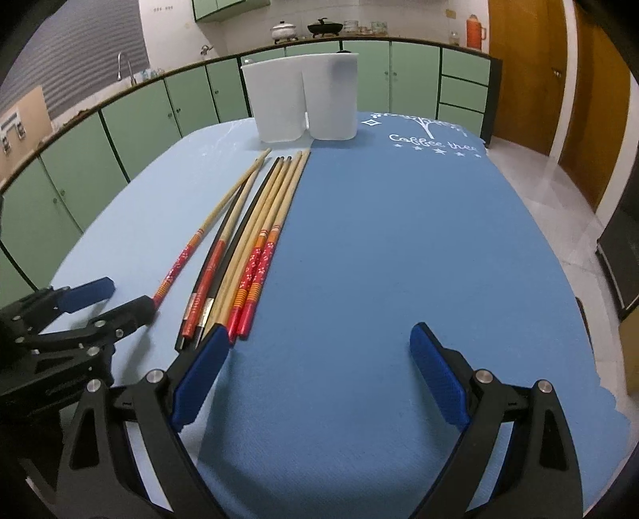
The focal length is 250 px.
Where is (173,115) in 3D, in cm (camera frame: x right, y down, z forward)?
(-97.7, -96.5, 119.8)

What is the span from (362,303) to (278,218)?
96 millimetres

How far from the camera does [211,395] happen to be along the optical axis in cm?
10.5

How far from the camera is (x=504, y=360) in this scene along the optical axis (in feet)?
0.328

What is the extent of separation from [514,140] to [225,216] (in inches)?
108.51

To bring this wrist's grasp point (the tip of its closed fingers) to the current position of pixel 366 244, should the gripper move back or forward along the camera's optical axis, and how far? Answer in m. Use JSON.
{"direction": "forward", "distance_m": 0.038}

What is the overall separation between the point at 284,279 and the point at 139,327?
105 mm

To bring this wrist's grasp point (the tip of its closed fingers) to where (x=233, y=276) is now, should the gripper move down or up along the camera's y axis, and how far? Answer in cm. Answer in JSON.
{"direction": "up", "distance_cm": 2.6}

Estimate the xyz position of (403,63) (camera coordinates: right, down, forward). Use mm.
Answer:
(595, -1413, 1250)

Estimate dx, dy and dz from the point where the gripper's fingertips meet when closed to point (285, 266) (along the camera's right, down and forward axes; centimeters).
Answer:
(-2.4, -3.3, 3.1)

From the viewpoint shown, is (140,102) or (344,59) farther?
(140,102)

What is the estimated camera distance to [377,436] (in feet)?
0.288

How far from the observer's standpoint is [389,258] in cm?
15.7

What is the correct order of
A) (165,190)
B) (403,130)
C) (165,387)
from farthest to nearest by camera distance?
(403,130), (165,190), (165,387)

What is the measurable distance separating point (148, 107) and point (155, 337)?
1.626 meters

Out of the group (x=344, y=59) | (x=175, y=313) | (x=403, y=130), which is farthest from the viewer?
(x=403, y=130)

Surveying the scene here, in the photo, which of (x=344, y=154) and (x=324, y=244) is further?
(x=344, y=154)

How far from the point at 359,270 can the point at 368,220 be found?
0.050m

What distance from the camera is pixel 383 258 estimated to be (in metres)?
0.158

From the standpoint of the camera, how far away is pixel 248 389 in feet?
0.352

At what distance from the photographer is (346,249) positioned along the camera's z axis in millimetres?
166

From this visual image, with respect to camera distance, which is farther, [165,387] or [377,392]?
[377,392]

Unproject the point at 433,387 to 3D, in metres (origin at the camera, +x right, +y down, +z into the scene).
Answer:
(0.045, 0.051, 0.081)

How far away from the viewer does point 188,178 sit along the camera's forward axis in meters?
0.275

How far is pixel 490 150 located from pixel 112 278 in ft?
7.183

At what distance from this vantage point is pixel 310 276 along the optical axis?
0.502 feet

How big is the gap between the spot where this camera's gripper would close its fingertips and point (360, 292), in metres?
0.031
